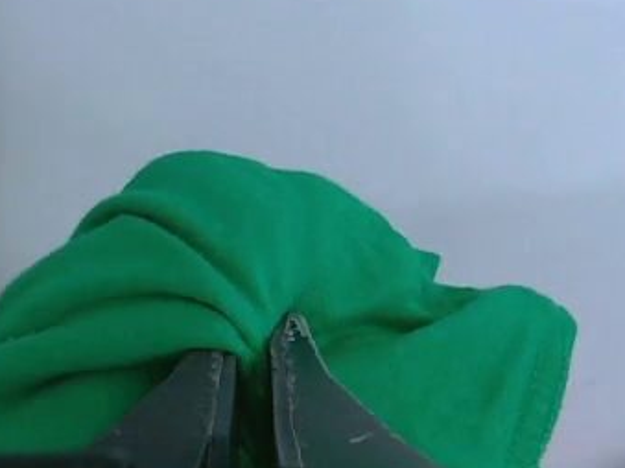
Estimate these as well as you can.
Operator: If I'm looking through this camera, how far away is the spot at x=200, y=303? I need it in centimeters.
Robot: approximately 12.3 cm
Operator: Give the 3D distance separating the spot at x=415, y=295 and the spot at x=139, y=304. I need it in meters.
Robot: approximately 0.065 m
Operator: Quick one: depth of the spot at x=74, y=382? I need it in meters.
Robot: approximately 0.117 m
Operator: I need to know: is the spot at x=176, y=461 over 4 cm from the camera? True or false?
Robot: true
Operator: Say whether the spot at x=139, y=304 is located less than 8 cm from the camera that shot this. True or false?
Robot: false
